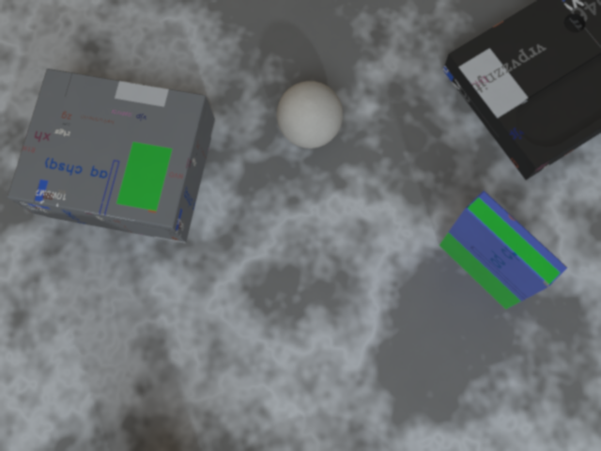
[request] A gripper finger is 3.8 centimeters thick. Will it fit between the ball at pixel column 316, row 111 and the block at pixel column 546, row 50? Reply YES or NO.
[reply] YES
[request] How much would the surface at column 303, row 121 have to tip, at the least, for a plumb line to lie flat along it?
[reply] 54 degrees
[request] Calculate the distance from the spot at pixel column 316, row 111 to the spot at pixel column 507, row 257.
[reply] 14.6 centimeters
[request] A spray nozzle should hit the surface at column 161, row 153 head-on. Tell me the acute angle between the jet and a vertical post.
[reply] 0 degrees
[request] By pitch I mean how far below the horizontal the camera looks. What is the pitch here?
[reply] 76 degrees
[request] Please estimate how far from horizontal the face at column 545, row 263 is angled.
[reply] 0 degrees
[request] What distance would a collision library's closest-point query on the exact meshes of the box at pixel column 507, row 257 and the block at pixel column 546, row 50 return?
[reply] 5.8 centimeters
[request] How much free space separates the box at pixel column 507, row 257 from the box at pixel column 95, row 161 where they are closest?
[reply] 16.1 centimeters
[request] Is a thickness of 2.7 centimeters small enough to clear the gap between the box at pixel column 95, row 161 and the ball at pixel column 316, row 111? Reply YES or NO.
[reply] YES
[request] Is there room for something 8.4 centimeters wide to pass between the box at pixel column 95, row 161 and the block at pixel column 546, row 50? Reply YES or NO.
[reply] YES
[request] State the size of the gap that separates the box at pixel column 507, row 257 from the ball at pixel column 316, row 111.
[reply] 9.5 centimeters
